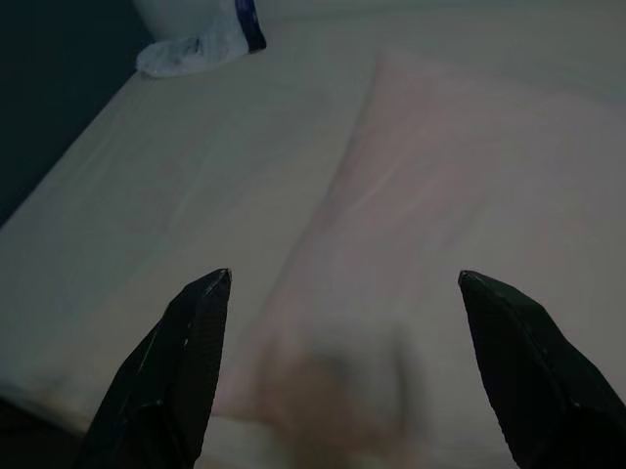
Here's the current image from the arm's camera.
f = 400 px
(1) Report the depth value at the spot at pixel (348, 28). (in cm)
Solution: 83.6 cm
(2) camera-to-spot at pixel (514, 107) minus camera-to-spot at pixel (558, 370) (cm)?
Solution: 25.0 cm
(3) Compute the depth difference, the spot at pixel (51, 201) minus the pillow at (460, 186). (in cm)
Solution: 50.0 cm
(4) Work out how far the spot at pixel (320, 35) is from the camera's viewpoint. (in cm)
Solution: 84.5 cm
